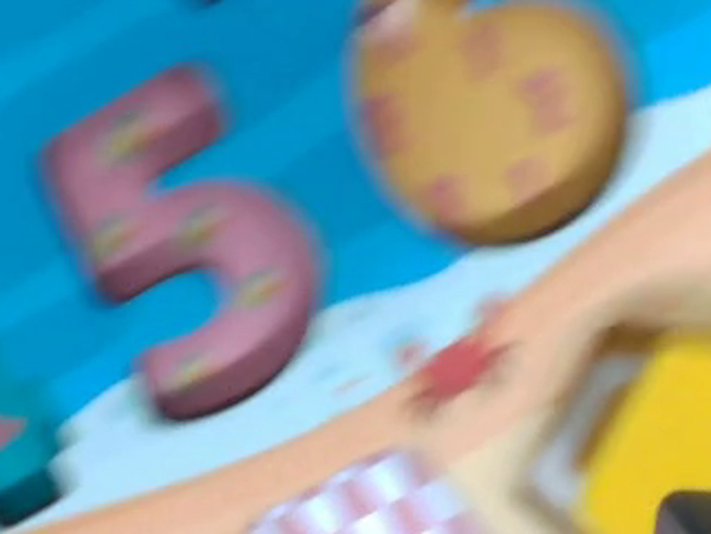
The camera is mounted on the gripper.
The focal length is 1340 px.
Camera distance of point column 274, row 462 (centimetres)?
About 16.5 centimetres.
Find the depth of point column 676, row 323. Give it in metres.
Roughly 0.163 metres.
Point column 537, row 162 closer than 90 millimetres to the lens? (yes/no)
no
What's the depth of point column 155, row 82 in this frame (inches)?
It's 6.0 inches away.
